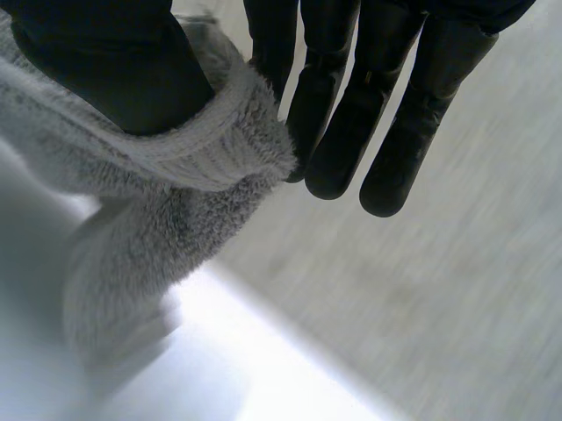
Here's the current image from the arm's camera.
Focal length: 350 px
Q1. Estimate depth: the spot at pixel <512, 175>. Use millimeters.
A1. It's 509 millimeters away.

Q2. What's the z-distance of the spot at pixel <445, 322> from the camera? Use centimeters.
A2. It's 52.4 centimeters away.

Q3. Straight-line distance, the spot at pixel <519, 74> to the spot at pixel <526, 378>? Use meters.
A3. My estimate is 0.448 meters.

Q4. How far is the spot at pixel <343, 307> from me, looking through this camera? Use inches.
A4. Looks like 21.8 inches.

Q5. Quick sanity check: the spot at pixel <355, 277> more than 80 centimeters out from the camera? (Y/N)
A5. N

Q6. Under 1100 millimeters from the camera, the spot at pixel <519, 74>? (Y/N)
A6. Y

